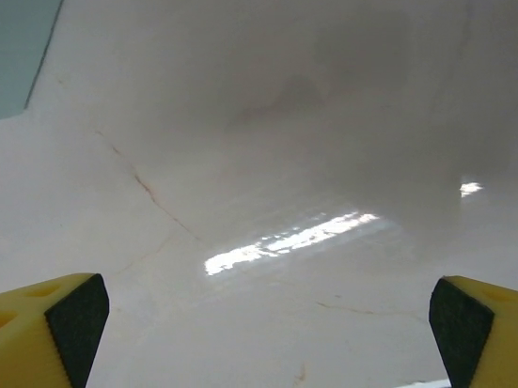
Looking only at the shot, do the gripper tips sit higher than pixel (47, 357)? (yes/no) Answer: Yes.
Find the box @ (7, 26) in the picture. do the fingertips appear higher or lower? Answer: Lower.
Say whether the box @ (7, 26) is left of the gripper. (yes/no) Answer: yes
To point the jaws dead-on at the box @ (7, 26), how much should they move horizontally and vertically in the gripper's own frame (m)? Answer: Left: 0.092 metres, up: 0.057 metres.
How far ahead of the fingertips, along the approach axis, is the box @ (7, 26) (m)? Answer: Approx. 0.067 metres.
